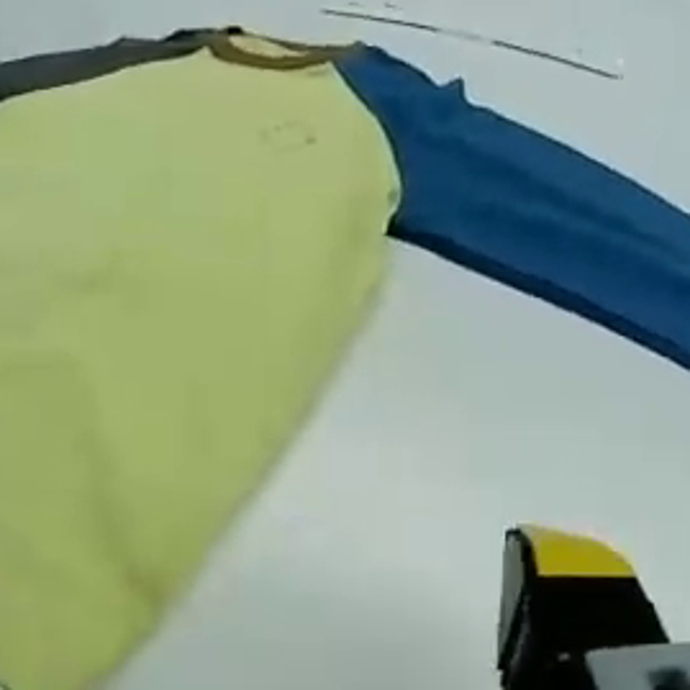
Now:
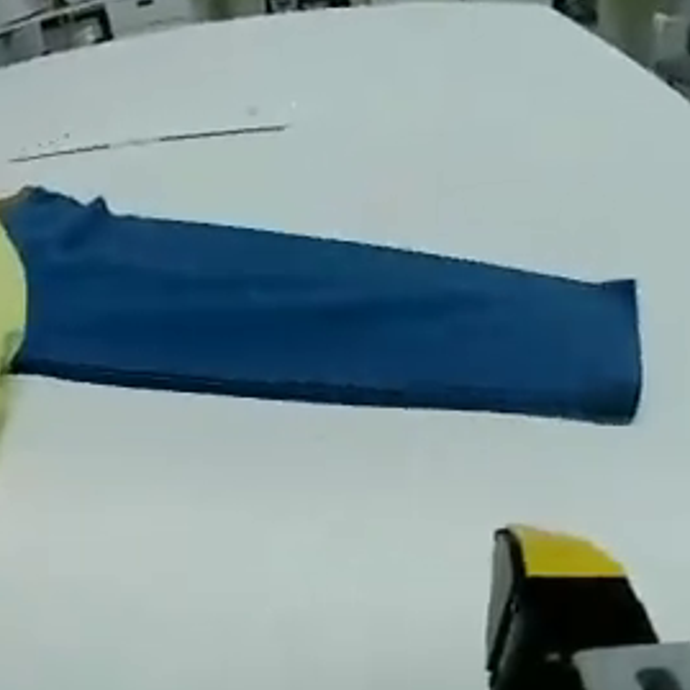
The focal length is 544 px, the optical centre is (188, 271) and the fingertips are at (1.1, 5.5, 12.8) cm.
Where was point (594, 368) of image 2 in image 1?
out of view
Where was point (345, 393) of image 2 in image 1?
out of view
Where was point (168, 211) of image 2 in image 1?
[527, 120]
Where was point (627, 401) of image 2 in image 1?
out of view
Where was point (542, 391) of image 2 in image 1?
out of view
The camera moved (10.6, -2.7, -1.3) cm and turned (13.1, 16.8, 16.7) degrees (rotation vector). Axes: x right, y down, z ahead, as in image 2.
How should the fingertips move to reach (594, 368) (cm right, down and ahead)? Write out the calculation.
Match in image 1: out of view, so can't triangulate
Depth ≈ 16.7 cm
Right of the camera ≈ 15.9 cm
Down from the camera ≈ 3.8 cm
Offset = (right, down, depth) - fingertips = (15.9, 3.8, 16.7) - (1.1, 5.5, 12.8) = (14.8, -1.7, 3.9) cm
Is that point where the fingertips would close? no
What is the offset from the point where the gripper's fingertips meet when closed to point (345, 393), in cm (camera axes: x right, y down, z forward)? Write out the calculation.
Match in image 1: out of view, so can't triangulate
Depth ≈ 20.0 cm
Right of the camera ≈ 6.0 cm
Down from the camera ≈ 4.7 cm
Offset = (right, down, depth) - fingertips = (6.0, 4.7, 20.0) - (1.1, 5.5, 12.8) = (4.9, -0.8, 7.2) cm
Is that point where the fingertips would close? no
